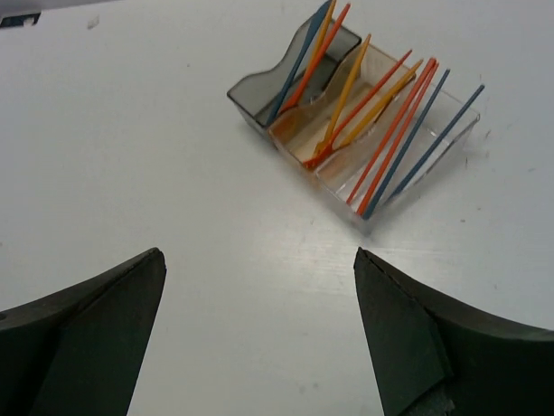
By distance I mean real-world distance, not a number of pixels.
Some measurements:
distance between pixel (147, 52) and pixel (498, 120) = 54.1 cm
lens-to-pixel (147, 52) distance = 60.6 cm
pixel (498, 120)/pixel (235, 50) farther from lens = Pixel (235, 50)
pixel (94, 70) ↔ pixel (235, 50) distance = 27.0 cm
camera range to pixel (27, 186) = 57.4 cm
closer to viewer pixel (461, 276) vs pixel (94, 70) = Pixel (461, 276)
